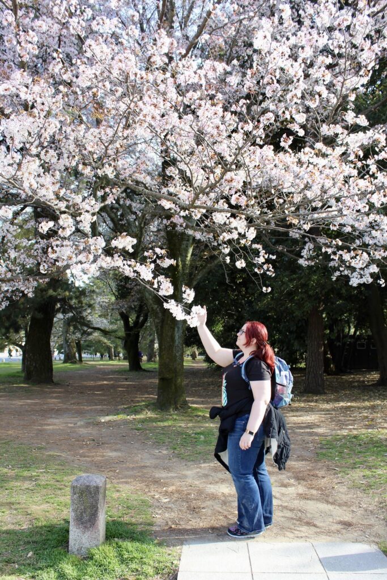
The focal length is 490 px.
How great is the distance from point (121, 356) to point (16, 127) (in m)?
55.2

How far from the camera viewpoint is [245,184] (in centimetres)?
827

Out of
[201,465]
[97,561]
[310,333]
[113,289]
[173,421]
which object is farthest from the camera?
[113,289]

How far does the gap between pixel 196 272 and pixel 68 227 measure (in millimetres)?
5498

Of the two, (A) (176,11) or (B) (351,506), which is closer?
(B) (351,506)

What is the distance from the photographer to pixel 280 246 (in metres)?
12.2

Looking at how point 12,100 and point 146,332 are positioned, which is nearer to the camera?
point 12,100

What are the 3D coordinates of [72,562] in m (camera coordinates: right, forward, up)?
(-0.86, 3.49, -1.95)

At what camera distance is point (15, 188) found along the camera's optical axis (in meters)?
5.98

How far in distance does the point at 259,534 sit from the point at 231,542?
27 centimetres

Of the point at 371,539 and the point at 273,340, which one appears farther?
the point at 273,340

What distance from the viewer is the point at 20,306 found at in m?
15.4

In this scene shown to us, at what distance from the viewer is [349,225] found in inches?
353

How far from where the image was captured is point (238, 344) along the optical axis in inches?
153

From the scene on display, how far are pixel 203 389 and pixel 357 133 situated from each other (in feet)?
35.4

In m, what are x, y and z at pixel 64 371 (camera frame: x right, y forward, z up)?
(-6.93, 26.23, -4.36)

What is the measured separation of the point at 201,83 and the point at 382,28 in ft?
12.0

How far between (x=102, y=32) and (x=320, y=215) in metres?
4.70

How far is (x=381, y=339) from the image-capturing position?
15391mm

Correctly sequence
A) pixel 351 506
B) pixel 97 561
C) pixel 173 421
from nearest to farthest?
pixel 97 561, pixel 351 506, pixel 173 421

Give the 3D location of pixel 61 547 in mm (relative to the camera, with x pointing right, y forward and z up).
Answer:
(-1013, 3752, -1981)

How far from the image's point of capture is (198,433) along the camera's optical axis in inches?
344

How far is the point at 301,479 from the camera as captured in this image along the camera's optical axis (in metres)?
5.96
